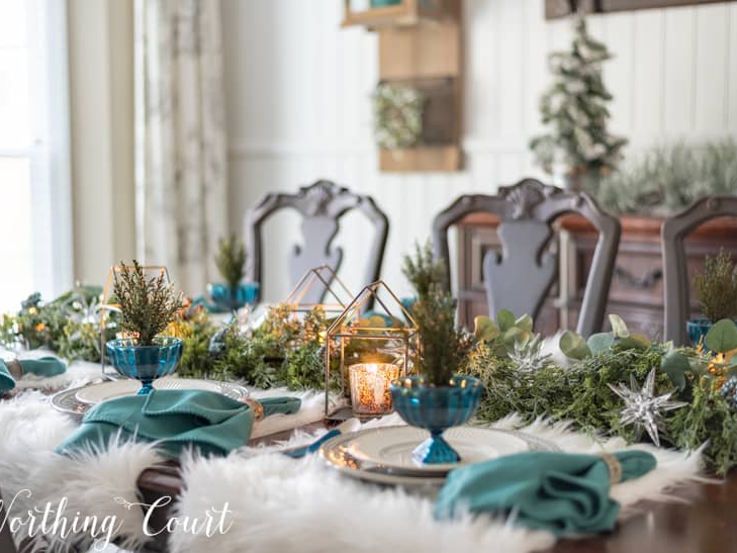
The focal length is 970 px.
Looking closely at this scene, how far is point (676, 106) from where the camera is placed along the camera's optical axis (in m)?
3.36

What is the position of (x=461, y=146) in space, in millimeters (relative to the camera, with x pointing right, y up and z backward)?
(378, 530, -3929)

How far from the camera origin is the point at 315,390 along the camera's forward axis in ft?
5.20

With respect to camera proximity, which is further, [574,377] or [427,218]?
[427,218]

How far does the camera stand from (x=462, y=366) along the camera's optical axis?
4.81 ft

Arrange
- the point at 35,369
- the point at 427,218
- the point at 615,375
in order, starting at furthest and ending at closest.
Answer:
the point at 427,218
the point at 35,369
the point at 615,375

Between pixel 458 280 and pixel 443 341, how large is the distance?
95.1 inches

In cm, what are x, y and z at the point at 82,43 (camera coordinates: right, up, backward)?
(-120, 98, -406)

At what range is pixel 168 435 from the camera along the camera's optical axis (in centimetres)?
126

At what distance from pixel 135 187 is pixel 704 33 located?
2416 millimetres

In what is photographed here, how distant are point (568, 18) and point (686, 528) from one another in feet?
9.44

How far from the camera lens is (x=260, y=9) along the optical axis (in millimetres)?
4567

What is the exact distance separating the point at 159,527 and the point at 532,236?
4.78ft

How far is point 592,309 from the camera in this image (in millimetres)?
2257

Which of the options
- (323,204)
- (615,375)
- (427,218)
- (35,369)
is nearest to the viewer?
(615,375)

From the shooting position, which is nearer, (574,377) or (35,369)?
(574,377)

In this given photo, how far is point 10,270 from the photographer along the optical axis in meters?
3.99

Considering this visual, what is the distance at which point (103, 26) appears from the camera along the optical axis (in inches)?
160

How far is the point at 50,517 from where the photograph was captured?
1226 mm

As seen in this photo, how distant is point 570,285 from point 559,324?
0.50ft

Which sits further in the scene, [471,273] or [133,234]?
[133,234]

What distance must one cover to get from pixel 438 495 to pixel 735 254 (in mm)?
1997

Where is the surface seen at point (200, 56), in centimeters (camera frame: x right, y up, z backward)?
(-77, 101, -441)
